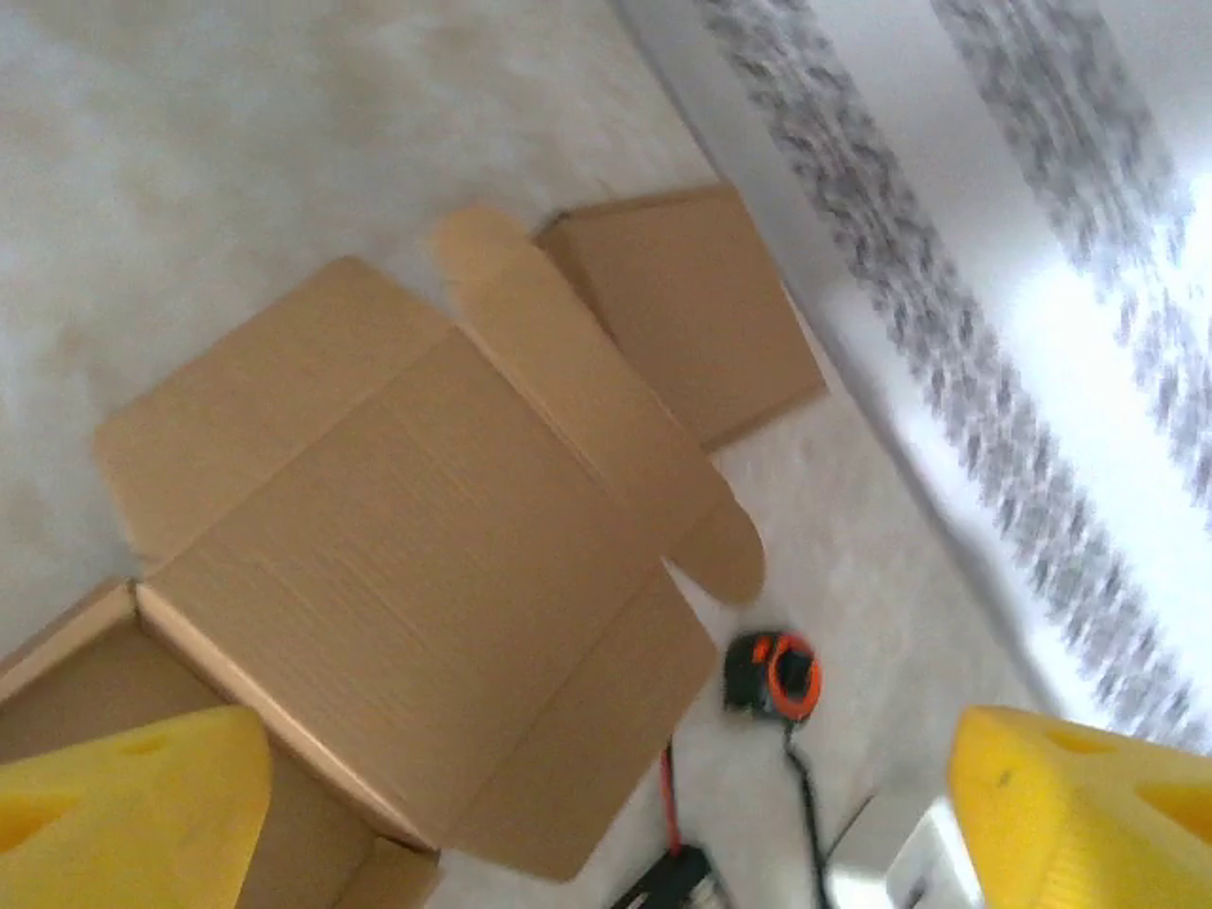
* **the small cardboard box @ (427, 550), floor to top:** 86 millimeters
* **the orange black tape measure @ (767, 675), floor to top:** 35 millimeters
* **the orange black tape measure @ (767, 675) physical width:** 58 millimeters
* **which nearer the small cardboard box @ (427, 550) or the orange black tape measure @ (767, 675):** the small cardboard box
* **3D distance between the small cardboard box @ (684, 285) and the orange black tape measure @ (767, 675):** 228 millimeters
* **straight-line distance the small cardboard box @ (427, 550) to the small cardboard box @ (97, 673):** 125 millimeters
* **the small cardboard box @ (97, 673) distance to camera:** 269 millimeters
